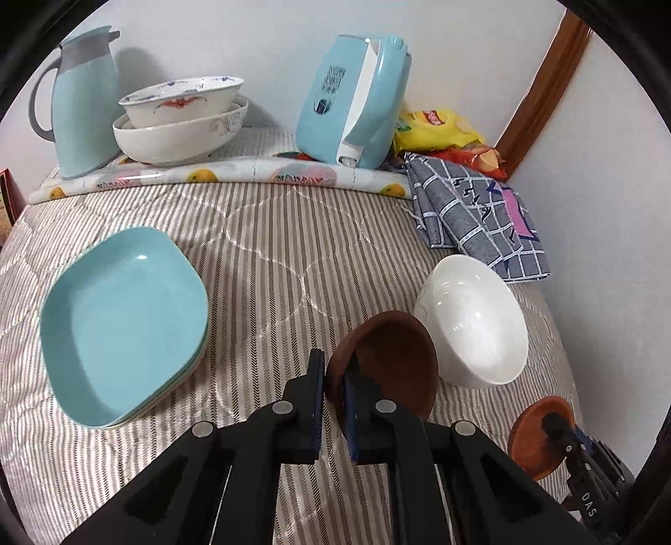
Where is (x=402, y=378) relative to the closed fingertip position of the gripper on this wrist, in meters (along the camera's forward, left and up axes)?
(-0.005, -0.037, -0.011)

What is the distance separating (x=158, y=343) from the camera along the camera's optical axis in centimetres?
15.5

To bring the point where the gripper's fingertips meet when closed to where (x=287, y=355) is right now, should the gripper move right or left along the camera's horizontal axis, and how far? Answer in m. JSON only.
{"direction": "left", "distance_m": 0.034}

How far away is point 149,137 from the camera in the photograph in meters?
0.191

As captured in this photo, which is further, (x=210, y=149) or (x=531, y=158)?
(x=531, y=158)

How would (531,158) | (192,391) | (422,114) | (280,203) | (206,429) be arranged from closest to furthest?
(206,429) < (192,391) < (280,203) < (422,114) < (531,158)

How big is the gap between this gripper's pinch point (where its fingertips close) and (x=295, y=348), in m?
0.071

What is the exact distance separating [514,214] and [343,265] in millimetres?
326

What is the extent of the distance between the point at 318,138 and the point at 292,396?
0.334 meters

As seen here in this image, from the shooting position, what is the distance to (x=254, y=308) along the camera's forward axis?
0.665 ft

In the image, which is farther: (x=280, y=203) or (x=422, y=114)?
(x=422, y=114)

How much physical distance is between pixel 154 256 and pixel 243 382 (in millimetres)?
124

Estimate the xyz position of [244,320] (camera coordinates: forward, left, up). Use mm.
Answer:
(195, 69, -23)

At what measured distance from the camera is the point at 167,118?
195mm

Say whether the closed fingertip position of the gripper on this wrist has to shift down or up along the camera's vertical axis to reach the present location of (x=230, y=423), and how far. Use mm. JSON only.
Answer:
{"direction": "down", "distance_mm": 56}

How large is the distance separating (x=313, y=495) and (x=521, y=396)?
0.826ft

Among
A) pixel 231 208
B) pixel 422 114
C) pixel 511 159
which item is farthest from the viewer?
pixel 511 159

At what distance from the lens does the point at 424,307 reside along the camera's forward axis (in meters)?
0.187

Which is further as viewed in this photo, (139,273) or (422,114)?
(422,114)

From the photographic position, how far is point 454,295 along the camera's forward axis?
22.6 cm

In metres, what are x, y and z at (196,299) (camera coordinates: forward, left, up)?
(0.154, 0.089, -0.005)

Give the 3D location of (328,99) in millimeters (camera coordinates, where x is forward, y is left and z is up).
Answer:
(264, 3, 248)

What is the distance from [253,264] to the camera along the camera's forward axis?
0.226 metres

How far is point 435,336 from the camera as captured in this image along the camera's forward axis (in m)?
0.170

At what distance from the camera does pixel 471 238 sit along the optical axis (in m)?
0.258

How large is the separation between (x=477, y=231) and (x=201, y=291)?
0.920 ft

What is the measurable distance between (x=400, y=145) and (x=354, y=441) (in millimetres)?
422
